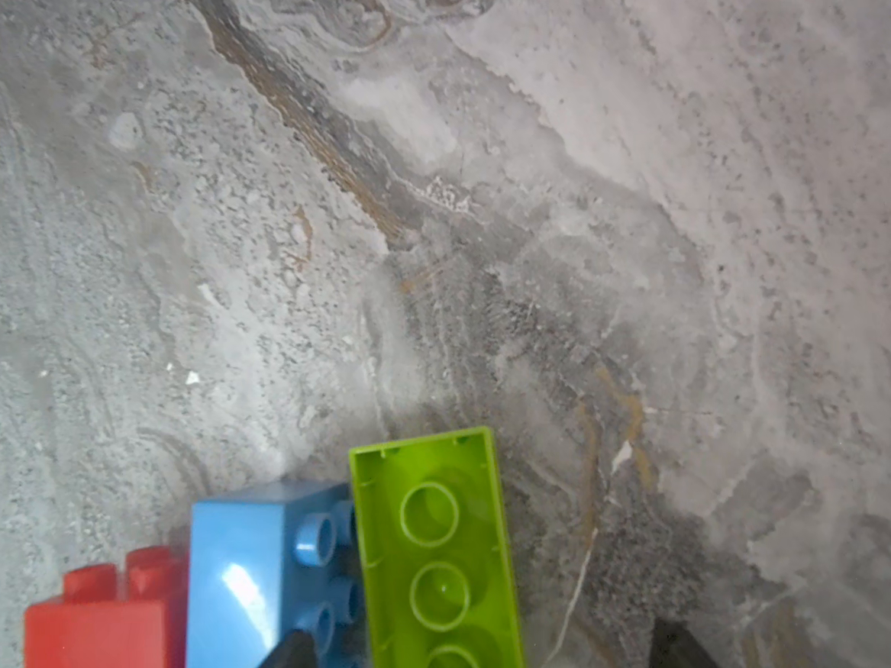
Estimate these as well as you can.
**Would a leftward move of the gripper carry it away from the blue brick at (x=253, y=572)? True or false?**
False.

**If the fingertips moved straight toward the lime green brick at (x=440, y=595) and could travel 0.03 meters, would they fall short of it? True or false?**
False.

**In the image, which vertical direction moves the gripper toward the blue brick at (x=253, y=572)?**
Up.

